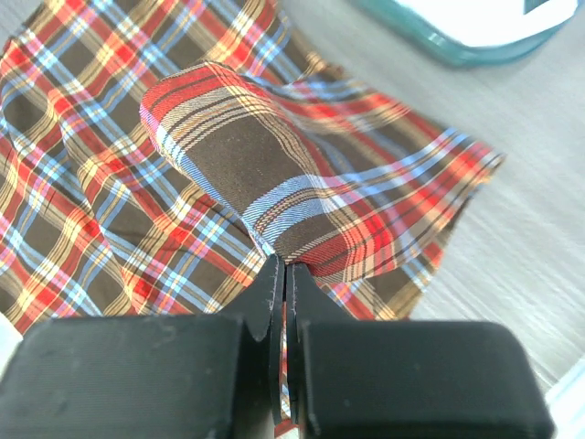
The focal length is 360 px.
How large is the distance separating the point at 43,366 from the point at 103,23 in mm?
592

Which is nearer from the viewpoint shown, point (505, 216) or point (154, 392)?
point (154, 392)

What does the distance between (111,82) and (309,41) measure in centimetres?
27.3

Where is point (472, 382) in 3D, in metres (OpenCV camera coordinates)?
(0.016, 0.014, 0.031)

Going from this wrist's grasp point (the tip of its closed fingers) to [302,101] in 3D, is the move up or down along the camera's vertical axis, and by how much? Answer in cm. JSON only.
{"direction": "up", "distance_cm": 16.5}

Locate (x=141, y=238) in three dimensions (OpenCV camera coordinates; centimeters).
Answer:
(-19.4, 2.4, 45.4)

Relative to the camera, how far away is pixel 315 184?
0.157m

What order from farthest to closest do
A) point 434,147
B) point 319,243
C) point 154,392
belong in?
point 434,147, point 319,243, point 154,392

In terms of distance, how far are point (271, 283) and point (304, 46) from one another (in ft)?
1.422

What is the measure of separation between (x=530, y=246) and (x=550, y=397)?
178 millimetres

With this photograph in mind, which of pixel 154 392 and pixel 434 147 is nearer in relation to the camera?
pixel 154 392

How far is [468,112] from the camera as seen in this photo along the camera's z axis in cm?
44.0

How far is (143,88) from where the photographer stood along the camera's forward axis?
1.557ft

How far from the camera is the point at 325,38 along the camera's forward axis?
46.3 centimetres

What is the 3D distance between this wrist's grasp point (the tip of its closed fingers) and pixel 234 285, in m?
0.317

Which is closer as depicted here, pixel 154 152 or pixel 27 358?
pixel 27 358

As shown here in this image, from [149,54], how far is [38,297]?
0.358m

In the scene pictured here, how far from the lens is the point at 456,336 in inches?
1.32

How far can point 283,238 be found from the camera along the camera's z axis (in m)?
0.136

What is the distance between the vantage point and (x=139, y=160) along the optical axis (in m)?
0.469

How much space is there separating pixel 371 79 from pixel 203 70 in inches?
12.88

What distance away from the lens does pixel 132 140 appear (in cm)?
47.7

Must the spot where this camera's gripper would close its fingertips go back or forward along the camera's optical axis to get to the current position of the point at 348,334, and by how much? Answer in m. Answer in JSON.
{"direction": "back", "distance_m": 0.116}

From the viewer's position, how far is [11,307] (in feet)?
1.558

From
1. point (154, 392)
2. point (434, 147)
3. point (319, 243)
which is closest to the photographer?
point (154, 392)

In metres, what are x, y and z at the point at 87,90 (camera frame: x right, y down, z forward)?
(-0.285, -0.178, 0.488)

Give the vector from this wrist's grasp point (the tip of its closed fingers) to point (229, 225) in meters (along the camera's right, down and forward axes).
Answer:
(-0.078, -0.010, 0.305)
